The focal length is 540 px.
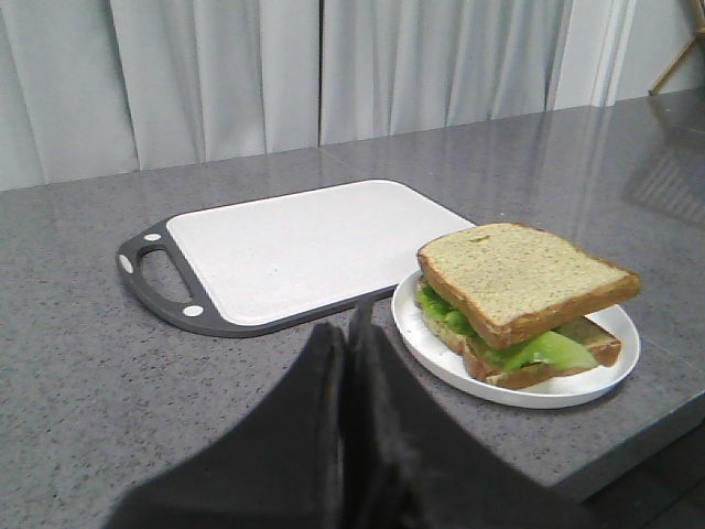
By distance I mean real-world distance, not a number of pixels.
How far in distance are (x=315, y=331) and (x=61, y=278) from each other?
44.8cm

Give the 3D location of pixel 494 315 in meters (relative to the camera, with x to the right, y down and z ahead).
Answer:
(0.090, 0.048, 0.346)

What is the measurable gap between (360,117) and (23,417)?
2.218ft

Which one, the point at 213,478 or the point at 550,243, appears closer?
the point at 213,478

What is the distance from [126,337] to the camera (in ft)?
1.36

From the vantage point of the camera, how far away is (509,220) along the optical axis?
0.63 m

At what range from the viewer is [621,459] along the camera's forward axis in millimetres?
343

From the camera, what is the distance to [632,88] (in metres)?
1.24

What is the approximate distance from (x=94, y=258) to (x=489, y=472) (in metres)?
0.53

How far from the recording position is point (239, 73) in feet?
2.52

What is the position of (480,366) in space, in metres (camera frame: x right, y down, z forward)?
(0.086, 0.085, 0.364)

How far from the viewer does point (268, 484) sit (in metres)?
0.06

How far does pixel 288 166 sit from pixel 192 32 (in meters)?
0.21

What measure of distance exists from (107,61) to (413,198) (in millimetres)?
410

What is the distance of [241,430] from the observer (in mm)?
76

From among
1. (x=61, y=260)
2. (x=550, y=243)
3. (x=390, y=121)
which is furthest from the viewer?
(x=390, y=121)

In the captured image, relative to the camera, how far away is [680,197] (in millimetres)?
704

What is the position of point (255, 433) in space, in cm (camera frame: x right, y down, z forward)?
(-1.3, 2.6, 7.4)

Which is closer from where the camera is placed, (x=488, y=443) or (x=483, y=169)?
(x=488, y=443)

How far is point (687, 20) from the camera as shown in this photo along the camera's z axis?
4.120 ft

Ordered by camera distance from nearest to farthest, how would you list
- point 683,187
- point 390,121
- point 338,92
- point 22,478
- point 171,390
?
1. point 22,478
2. point 171,390
3. point 683,187
4. point 338,92
5. point 390,121

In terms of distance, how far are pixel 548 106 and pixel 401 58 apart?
16.22 inches

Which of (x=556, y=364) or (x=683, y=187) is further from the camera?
(x=683, y=187)
